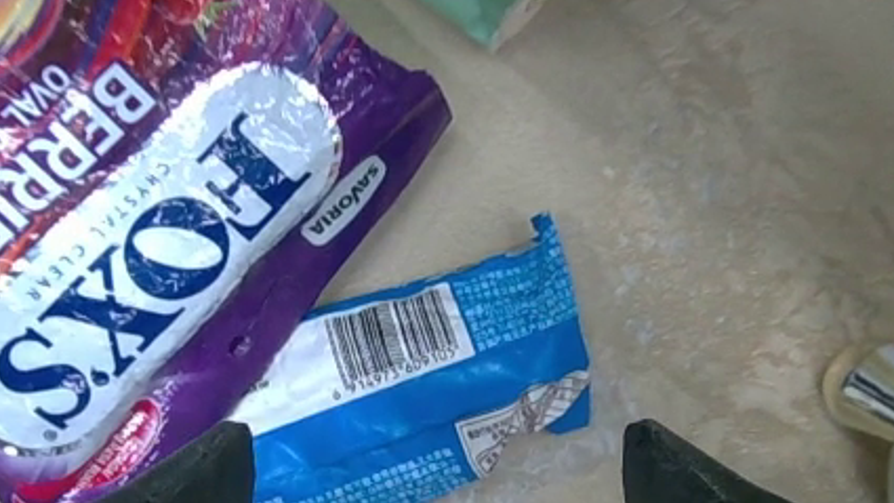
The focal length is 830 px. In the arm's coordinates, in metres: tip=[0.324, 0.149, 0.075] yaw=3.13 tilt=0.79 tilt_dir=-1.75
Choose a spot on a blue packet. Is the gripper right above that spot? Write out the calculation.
Blue packet: pixel (394, 400)
Going straight down, the gripper lands at: (410, 398)
Error right in the image ≈ -0.003 m
Error up in the image ≈ -0.001 m
Image right, in the arm's axes = (cos(yaw), sin(yaw)) = (cos(3.13), sin(3.13)) = (-1.000, 0.012)
Image up, in the arm's axes = (-sin(yaw), cos(yaw)) = (-0.012, -1.000)
Move = error right * image right + error up * image up = -0.003 * (-1.000, 0.012) + (-0.001) * (-0.012, -1.000) = (0.003, 0.001) m
New position = tip + move = (0.324, 0.149) + (0.003, 0.001) = (0.327, 0.150) m
Distance to move = sqrt(0.003^2 + 0.001^2) = 0.003 m
Lined up (within 0.02 m)? 0.003 < 0.02, so yes
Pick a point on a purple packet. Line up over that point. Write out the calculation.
Purple packet: pixel (76, 148)
Going straight down, the gripper lands at: (410, 398)
Error right in the image ≈ -0.066 m
Error up in the image ≈ 0.054 m
Image right, in the arm's axes = (cos(yaw), sin(yaw)) = (cos(3.13), sin(3.13)) = (-1.000, 0.012)
Image up, in the arm's axes = (-sin(yaw), cos(yaw)) = (-0.012, -1.000)
Move = error right * image right + error up * image up = -0.066 * (-1.000, 0.012) + 0.054 * (-0.012, -1.000) = (0.065, -0.055) m
New position = tip + move = (0.324, 0.149) + (0.065, -0.055) = (0.389, 0.094) m
Distance to move = sqrt(0.065^2 + (-0.055)^2) = 0.085 m
Already lined up (within 0.02 m)? 0.085 >= 0.02, so no
